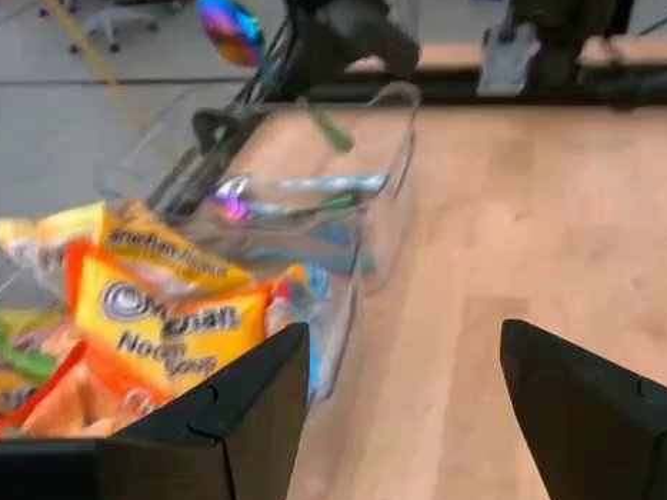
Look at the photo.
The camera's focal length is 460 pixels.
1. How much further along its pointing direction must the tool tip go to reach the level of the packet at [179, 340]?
11.1 cm
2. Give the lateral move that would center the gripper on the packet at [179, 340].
Left by 10.3 cm
